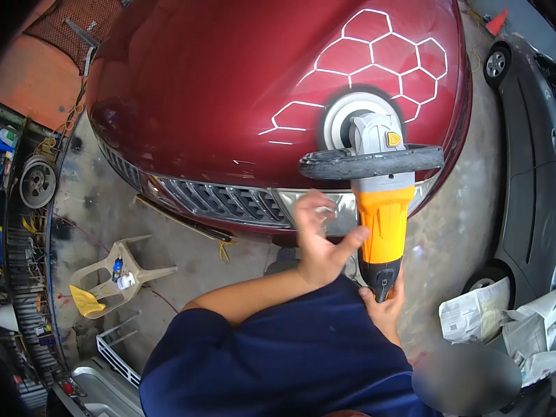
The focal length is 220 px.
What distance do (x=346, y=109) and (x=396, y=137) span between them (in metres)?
0.114

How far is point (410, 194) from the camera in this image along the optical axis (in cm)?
25.3

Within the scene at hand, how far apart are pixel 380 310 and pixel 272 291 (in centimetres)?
21.1

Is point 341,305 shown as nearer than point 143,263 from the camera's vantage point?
Yes

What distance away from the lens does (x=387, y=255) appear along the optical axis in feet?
0.976

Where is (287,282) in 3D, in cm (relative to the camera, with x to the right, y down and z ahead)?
(1.4, 11.8, 32.7)

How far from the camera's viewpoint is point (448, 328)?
956mm

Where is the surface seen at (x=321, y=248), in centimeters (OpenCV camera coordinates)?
(6.1, 5.7, 29.7)

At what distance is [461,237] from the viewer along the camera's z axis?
125.3 cm

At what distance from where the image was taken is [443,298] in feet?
3.886

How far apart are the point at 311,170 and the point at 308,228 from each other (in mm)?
105

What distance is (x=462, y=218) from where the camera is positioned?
1.260 metres

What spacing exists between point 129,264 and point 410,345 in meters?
2.233

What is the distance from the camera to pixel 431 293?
1204 millimetres

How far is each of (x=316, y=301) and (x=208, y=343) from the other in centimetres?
18.6

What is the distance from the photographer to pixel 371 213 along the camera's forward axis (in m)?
0.277

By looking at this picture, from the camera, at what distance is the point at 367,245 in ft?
1.004

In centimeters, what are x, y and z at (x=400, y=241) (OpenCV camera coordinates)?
(18.8, 5.0, 29.0)

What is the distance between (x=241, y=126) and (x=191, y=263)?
1.101 meters
